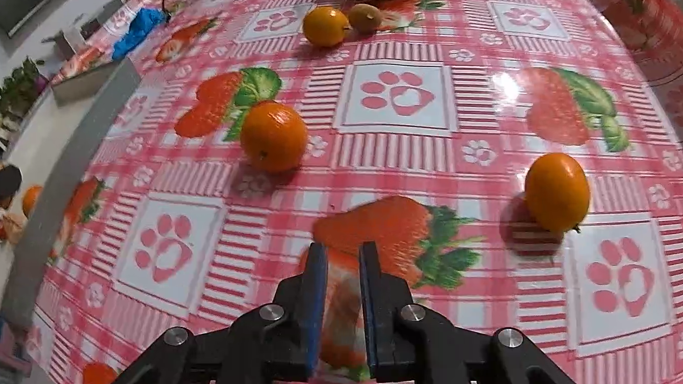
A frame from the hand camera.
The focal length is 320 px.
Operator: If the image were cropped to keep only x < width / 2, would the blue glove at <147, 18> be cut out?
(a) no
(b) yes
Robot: a
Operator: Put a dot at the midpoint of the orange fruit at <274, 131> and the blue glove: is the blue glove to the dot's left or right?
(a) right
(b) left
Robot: b
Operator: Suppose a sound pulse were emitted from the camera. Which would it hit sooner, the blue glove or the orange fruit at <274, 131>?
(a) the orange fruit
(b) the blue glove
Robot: a
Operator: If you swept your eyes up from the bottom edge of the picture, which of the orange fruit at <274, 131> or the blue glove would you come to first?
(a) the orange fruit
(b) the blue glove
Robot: a
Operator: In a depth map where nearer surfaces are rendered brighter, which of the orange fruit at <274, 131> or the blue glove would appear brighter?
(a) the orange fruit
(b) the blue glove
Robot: a
